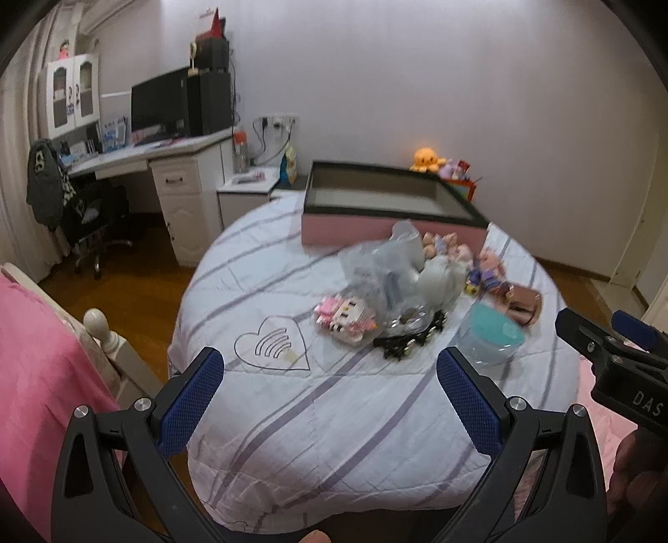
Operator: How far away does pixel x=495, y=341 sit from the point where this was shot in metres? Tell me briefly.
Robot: That's 0.194 meters.
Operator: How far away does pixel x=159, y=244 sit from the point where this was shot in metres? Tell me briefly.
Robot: That's 1.583 meters.
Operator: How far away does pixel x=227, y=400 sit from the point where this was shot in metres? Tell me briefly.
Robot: That's 0.179 meters.
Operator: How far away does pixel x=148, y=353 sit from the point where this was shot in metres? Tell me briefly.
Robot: That's 0.924 meters.
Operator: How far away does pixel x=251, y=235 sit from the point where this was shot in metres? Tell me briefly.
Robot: That's 0.360 meters.
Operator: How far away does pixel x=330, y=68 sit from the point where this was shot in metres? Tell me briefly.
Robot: That's 1.106 meters.
